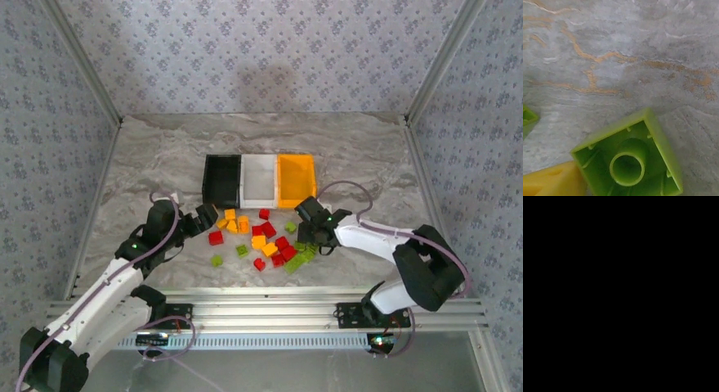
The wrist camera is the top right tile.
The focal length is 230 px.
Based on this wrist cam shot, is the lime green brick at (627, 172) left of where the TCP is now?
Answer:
yes
